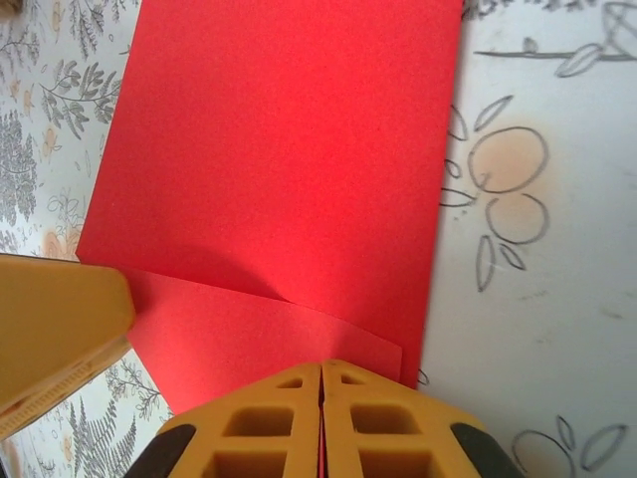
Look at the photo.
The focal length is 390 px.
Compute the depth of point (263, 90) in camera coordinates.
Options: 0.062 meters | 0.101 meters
0.101 meters
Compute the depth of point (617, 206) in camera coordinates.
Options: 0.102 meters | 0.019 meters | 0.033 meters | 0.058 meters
0.058 meters
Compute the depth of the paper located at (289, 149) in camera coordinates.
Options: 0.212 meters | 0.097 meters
0.097 meters
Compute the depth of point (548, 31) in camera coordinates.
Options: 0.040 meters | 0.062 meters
0.062 meters
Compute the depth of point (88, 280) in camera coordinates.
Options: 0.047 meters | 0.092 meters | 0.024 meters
0.092 meters
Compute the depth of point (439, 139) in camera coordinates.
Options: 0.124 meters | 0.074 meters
0.074 meters
